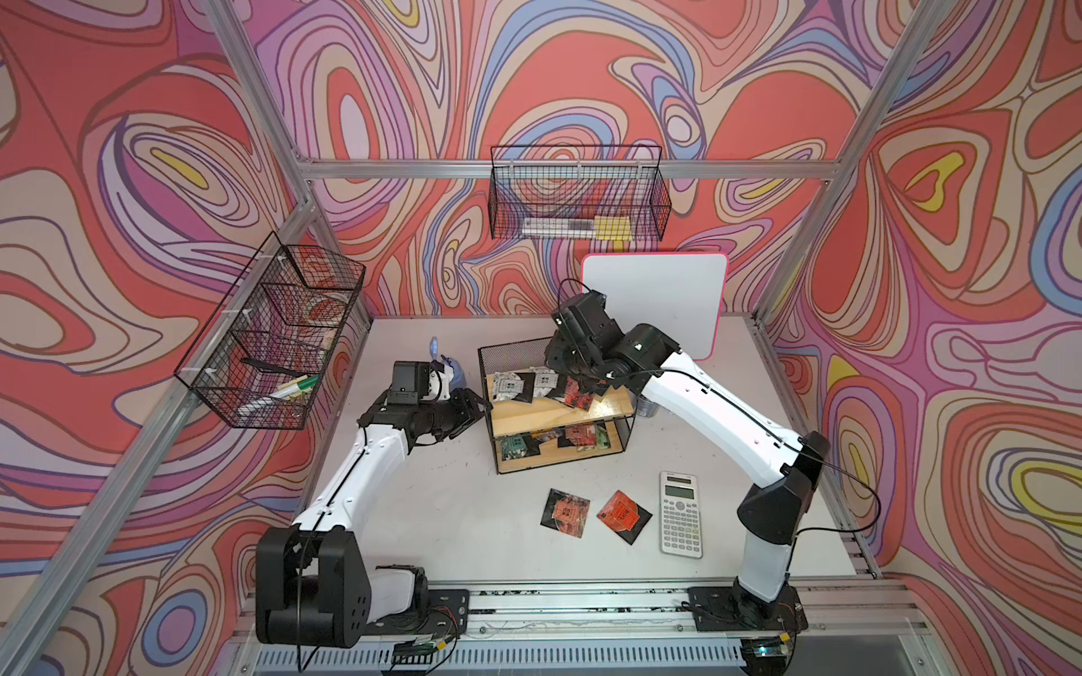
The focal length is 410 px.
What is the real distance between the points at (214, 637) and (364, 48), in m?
1.067
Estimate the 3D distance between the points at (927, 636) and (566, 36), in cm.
125.6
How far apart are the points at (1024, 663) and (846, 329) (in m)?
0.594
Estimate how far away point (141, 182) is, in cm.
57.3
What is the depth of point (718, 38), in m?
0.758
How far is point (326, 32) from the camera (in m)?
0.736
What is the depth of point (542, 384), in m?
0.860
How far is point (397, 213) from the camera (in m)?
1.009
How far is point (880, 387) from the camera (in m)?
0.817
